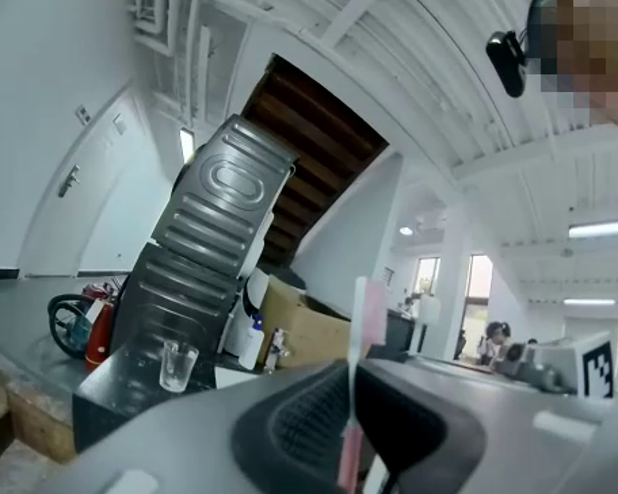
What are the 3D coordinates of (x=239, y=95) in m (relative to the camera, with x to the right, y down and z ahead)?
(-0.702, -1.424, 1.702)

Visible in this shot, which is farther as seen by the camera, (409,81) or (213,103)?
(213,103)

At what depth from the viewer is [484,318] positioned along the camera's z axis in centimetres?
316.0

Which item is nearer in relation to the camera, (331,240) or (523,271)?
(331,240)

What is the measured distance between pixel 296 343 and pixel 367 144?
1794 mm

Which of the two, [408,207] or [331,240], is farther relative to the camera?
[408,207]

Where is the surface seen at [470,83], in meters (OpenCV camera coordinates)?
(1.120, -1.254, 0.987)

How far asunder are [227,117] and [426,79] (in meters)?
1.982

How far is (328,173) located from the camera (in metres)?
2.092

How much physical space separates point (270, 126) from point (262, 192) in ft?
3.565

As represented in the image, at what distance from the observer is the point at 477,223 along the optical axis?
77.04 inches

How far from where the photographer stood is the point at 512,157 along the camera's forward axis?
1.156 m

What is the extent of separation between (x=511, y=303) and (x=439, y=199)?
3718 mm

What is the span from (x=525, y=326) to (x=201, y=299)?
6421mm

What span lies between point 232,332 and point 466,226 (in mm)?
2408

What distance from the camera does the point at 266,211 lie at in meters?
1.144

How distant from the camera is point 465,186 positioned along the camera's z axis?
1.742 metres

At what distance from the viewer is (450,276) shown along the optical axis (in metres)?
1.619

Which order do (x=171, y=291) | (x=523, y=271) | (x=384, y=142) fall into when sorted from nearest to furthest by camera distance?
(x=171, y=291) → (x=384, y=142) → (x=523, y=271)

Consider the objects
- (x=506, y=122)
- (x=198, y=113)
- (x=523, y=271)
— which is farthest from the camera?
(x=523, y=271)

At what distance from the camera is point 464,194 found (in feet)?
5.803

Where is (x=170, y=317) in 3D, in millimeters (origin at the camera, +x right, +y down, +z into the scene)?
(-677, 324, 887)

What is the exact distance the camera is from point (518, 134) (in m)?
1.056
